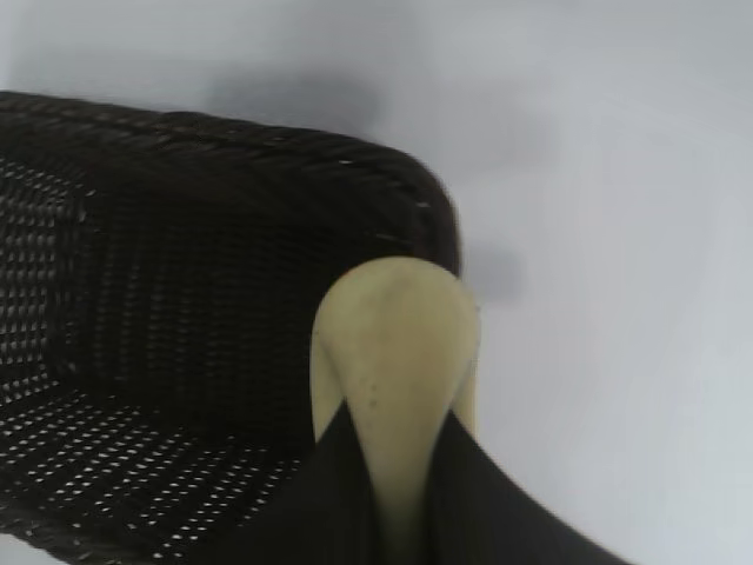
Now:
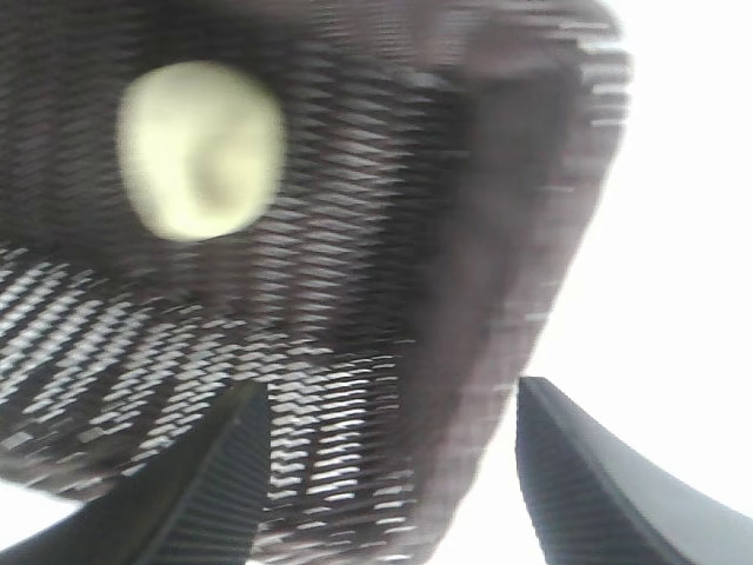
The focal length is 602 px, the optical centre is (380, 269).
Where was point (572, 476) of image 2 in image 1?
on the gripper
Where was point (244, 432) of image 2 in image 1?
on the gripper
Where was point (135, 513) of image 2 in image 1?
on the gripper
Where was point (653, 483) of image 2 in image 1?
on the gripper
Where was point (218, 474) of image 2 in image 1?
on the gripper
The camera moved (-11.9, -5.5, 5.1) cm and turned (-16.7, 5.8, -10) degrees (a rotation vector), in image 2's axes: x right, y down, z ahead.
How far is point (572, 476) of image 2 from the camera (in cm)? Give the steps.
Match in image 1: it moves with the camera, so can't triangulate
Estimated depth ≈ 9.2 cm
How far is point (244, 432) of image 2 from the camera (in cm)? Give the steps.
Match in image 1: it moves with the camera, so can't triangulate
Estimated depth ≈ 10.3 cm
